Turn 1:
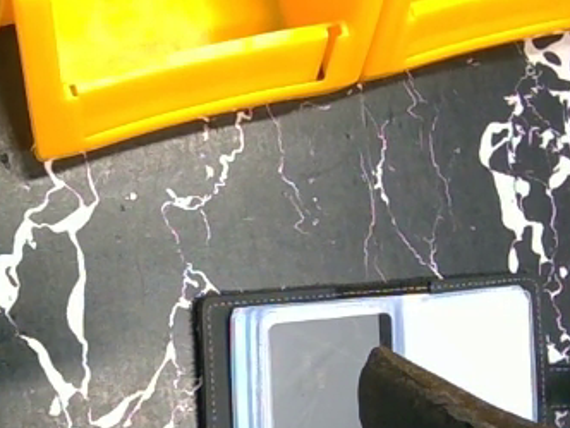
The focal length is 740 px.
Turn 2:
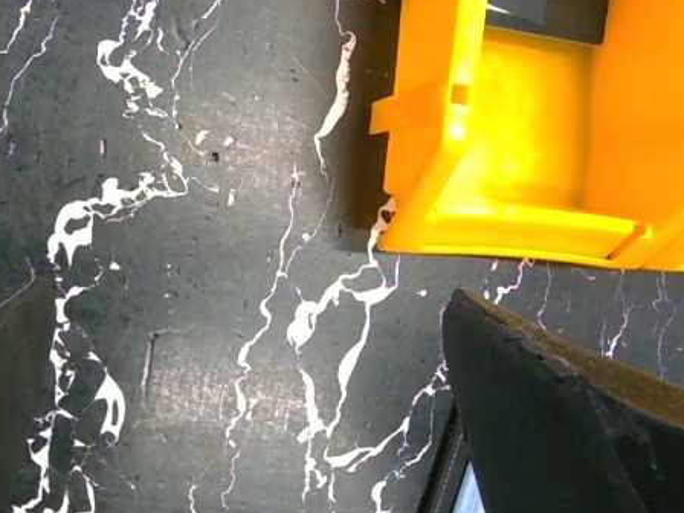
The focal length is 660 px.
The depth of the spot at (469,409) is 0.138m.
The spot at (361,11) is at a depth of 0.291m.
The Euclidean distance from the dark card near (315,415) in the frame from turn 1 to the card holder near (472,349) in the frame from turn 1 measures 0.077m.
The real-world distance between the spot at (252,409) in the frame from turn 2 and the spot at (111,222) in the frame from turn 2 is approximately 0.101m.
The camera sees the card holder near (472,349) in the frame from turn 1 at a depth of 0.322m.
